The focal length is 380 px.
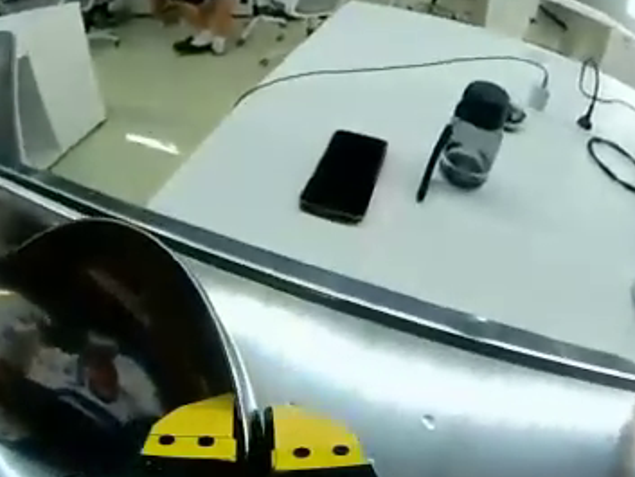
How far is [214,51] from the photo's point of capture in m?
2.535

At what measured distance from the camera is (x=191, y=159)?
0.479m

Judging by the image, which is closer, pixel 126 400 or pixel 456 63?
pixel 126 400

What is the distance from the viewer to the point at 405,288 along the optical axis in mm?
367

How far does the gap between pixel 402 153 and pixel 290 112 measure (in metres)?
0.186

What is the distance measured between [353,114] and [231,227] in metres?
0.293

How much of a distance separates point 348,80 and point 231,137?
275mm

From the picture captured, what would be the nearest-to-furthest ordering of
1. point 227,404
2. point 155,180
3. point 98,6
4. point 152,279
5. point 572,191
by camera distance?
1. point 227,404
2. point 152,279
3. point 572,191
4. point 155,180
5. point 98,6

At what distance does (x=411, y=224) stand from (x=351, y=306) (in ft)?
0.557

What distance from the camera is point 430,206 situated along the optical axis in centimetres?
44.9

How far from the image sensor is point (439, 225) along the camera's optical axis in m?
0.428

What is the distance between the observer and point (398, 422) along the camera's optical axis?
0.240 m

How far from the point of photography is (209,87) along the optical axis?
2170 mm

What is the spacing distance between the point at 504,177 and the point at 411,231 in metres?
0.204

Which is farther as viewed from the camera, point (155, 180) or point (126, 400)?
point (155, 180)

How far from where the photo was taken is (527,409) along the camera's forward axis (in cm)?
24.4

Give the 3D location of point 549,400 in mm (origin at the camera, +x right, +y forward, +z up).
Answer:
(193, 247, -132)

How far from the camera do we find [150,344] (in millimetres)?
155

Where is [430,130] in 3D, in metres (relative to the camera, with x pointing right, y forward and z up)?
(0.182, 0.566, 0.166)

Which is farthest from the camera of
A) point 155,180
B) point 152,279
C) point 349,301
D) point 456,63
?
point 155,180

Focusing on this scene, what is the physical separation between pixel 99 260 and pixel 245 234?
246 mm

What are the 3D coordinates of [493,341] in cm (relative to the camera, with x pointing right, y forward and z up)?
(14.3, 27.5, -8.2)

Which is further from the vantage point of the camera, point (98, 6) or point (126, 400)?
point (98, 6)
